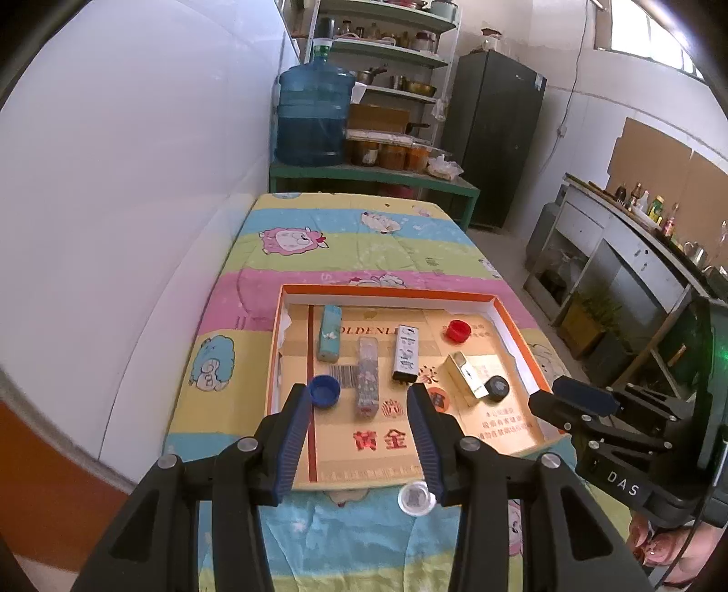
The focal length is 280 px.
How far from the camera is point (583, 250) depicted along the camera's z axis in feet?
3.36

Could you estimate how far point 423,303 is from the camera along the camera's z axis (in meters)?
0.37

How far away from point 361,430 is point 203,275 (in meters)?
0.28

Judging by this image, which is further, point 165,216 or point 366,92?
point 366,92

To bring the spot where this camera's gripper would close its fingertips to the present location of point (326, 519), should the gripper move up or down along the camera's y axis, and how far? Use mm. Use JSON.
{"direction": "down", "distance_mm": 122}

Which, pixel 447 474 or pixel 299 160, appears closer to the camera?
pixel 447 474

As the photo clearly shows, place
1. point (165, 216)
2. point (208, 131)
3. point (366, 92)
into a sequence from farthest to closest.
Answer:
point (366, 92) > point (208, 131) > point (165, 216)

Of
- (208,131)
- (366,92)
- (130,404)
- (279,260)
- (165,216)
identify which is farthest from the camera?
(366,92)

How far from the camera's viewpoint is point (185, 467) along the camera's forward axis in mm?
66

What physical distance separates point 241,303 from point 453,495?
13.25 inches

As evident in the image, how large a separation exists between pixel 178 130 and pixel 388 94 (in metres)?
2.04

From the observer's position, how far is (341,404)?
10.10 inches

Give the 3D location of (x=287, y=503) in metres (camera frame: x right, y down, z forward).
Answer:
(-0.057, 0.146, 0.180)

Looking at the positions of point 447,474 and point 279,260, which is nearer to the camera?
point 447,474

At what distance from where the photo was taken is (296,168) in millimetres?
850

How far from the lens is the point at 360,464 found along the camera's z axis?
21.7cm

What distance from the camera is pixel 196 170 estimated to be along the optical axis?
0.27 meters

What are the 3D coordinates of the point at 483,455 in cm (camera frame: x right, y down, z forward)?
(3.6, 4.0, 6.9)

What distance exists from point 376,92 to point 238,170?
175.2 centimetres

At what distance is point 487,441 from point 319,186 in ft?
3.44

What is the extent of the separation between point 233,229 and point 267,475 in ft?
1.63

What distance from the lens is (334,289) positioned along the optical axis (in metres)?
0.34

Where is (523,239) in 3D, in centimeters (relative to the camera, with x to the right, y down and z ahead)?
(137.5, -66.6, 200.6)

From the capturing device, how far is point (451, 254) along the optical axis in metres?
0.52

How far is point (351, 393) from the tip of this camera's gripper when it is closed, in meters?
0.14

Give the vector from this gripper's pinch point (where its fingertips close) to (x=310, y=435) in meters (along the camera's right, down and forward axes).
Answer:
(-0.044, 0.069, 0.100)

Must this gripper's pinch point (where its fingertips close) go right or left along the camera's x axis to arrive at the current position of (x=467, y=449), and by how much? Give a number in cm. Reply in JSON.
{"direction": "right", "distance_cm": 3.2}
